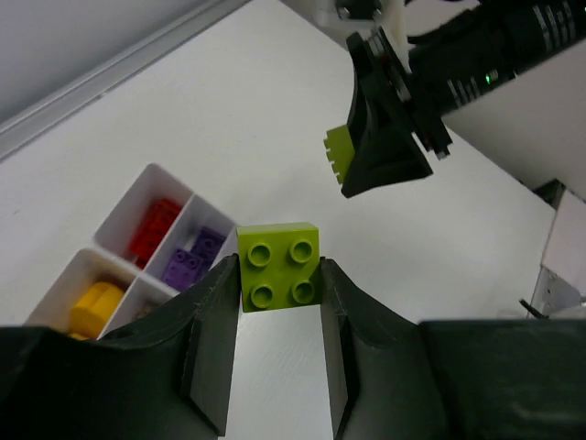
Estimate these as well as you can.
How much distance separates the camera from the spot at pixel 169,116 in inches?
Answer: 20.3 in
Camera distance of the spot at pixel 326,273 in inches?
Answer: 4.8 in
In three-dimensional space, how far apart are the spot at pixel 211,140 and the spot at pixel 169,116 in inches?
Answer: 2.7 in
